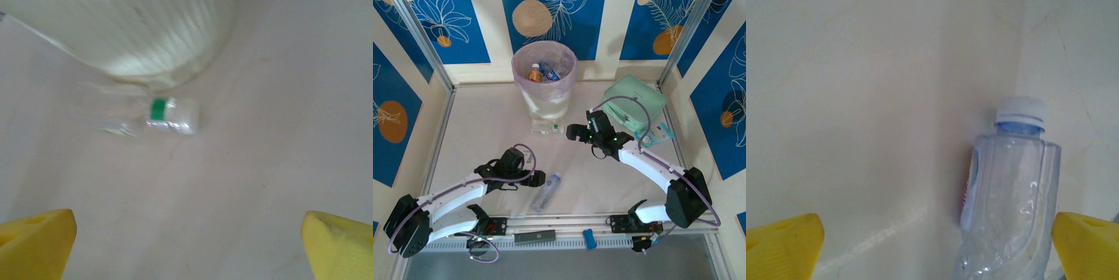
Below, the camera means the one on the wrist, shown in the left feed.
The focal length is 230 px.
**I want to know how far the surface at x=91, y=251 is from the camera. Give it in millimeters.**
approx. 291 mm

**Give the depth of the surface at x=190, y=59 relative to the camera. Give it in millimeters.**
approx. 268 mm

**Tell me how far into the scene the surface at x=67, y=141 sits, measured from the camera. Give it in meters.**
approx. 0.365 m

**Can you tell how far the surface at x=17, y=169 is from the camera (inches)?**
approx. 15.7 in

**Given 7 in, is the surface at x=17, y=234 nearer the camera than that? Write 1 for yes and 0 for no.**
1

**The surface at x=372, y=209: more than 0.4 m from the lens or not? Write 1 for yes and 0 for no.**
0

